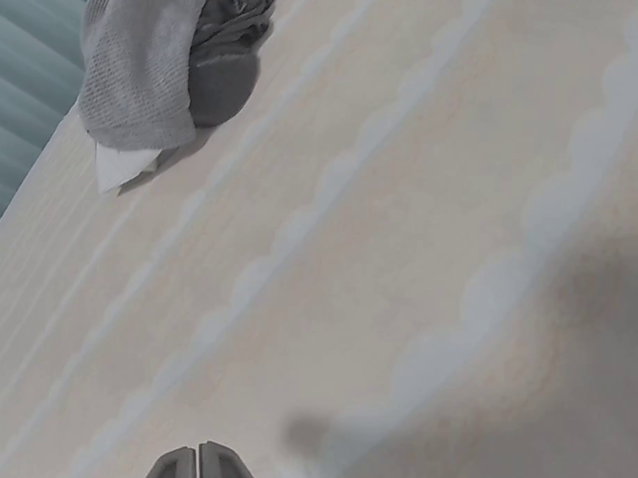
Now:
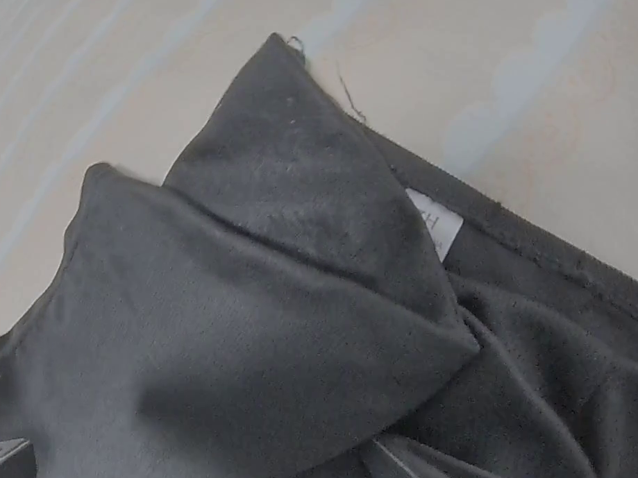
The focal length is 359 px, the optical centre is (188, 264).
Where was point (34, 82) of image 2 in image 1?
[79, 318]
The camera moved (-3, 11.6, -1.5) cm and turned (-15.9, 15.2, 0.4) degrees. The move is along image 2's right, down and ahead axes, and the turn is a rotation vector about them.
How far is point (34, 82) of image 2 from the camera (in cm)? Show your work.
Match in image 1: (79, 318)
Lens distortion: too large to triangulate
Depth by eye ≈ 25.6 cm
